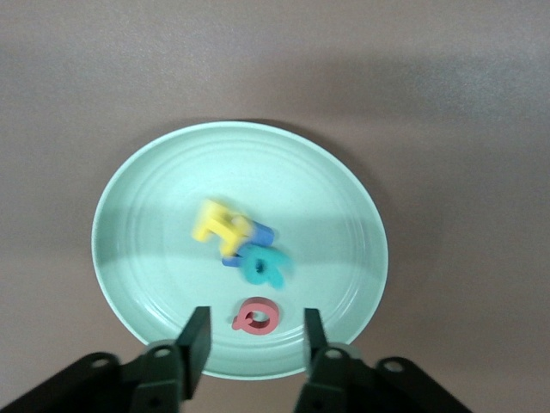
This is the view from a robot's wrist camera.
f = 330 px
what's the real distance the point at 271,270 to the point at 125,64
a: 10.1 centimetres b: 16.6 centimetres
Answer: b: 16.6 centimetres
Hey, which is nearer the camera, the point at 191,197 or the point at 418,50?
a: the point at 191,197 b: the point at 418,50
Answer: b: the point at 418,50
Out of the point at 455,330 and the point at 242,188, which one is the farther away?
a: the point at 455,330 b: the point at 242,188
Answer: a: the point at 455,330
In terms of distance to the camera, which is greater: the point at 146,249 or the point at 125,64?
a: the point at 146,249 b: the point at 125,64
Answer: a: the point at 146,249
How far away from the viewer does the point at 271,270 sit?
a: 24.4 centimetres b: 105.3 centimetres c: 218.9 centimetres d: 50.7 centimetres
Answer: a: 24.4 centimetres
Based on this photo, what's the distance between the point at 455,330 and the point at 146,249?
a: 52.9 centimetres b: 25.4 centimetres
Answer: b: 25.4 centimetres
